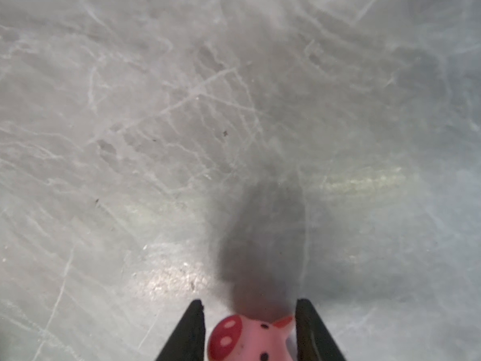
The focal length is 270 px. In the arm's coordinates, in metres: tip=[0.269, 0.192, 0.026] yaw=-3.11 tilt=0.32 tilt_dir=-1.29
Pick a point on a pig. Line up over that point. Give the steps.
Pig: at (253, 359)
Spot straight below the gripper: (252, 314)
Error right in the picture ≈ 0.001 m
Error up in the picture ≈ -0.008 m
Picture right, in the arm's axes = (cos(yaw), sin(yaw)) = (cos(-3.11), sin(-3.11)) = (-1.000, -0.032)
Picture up, in the arm's axes = (-sin(yaw), cos(yaw)) = (0.032, -1.000)
Move = error right × picture right + error up × picture up = 0.001 × (-1.000, -0.032) + (-0.008) × (0.032, -1.000) = (-0.001, 0.008) m
Goal = tip + move = (0.269, 0.192) + (-0.001, 0.008) = (0.268, 0.200) m
Distance to move = √((-0.001)² + 0.008²) = 0.008 m
Lined up before moving (within 0.02 m)? 0.008 < 0.02, so yes
